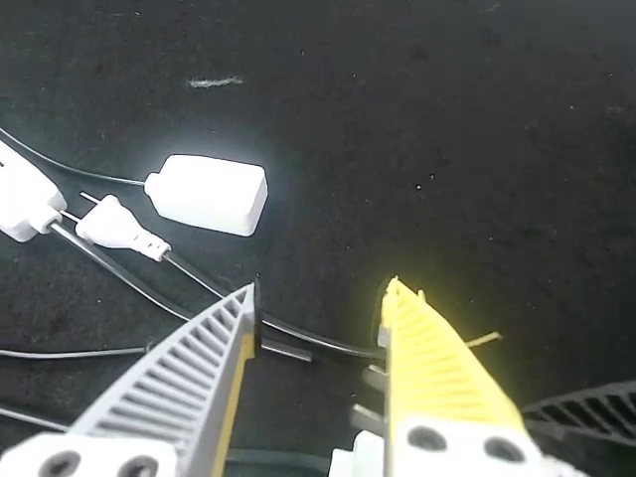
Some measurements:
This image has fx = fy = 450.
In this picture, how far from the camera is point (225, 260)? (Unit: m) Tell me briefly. Estimated at 0.209 m.
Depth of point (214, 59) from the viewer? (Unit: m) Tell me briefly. Approximately 0.282 m.
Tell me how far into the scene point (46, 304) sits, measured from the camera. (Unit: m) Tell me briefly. It's 0.194 m away.
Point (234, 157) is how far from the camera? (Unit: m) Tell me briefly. Maybe 0.242 m.
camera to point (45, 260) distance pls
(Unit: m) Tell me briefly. The depth is 0.205 m.
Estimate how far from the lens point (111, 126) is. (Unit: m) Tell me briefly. The camera is 0.249 m from point (111, 126).
